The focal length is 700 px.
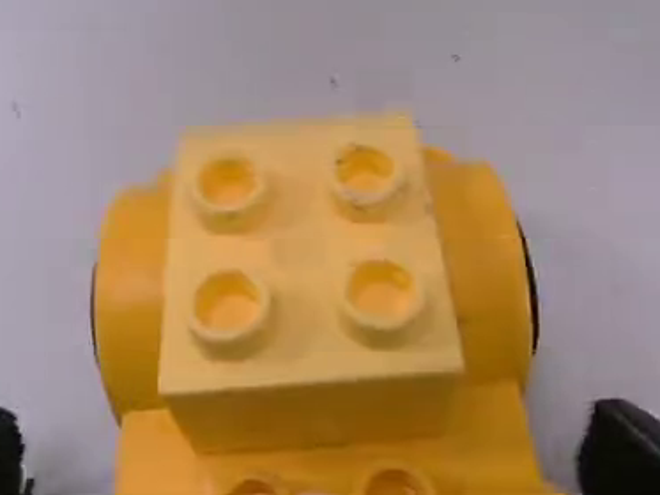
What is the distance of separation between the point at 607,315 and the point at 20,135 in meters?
0.122

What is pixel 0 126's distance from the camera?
0.149 m

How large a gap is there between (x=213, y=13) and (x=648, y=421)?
13.0cm

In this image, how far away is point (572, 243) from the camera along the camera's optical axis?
12.4 cm

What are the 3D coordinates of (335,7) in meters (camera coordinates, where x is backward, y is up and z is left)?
(-0.164, 0.058, -0.001)

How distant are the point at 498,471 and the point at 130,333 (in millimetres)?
48

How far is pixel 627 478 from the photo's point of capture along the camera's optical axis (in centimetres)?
8.8

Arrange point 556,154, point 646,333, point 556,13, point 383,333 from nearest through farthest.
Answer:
1. point 383,333
2. point 646,333
3. point 556,154
4. point 556,13

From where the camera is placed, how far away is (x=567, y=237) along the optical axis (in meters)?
0.125

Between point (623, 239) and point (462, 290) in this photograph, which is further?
point (623, 239)

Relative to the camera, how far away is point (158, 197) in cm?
9.7

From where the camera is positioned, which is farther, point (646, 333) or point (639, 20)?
point (639, 20)

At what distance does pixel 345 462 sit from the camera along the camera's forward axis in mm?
84

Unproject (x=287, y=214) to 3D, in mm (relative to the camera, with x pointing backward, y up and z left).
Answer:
(-84, 4, 5)

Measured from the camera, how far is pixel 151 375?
8.9 cm

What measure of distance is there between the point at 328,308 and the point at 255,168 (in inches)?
0.78

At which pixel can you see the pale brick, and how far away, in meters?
(312,262), 0.081 meters

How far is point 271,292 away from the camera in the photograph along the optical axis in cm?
7.8
